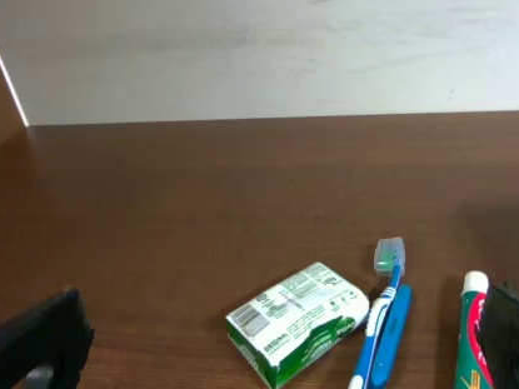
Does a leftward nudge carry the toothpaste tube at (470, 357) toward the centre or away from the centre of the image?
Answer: toward the centre
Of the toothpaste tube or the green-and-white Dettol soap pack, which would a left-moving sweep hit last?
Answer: the green-and-white Dettol soap pack
